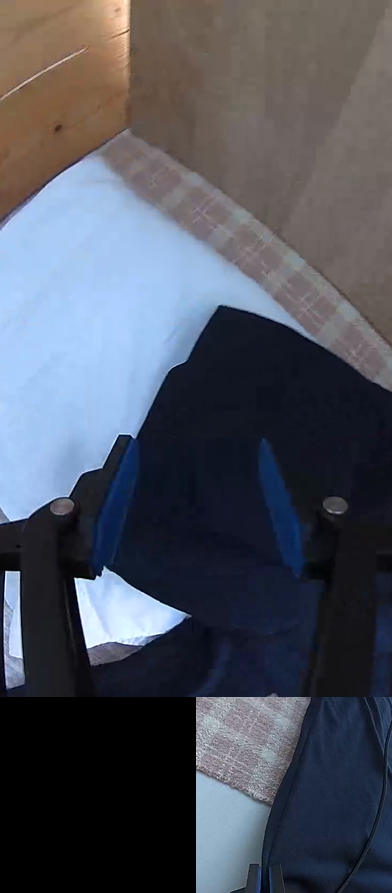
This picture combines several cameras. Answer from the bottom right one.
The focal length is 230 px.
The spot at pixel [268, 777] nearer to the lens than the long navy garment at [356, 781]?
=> Yes.
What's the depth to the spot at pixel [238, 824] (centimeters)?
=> 13.2 centimeters.
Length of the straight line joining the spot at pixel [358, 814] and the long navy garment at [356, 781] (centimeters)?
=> 3.1 centimeters.
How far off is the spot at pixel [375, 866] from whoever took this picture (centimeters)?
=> 20.1 centimeters.
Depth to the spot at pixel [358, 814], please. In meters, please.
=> 0.196 meters.
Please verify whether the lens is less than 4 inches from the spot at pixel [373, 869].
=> No.
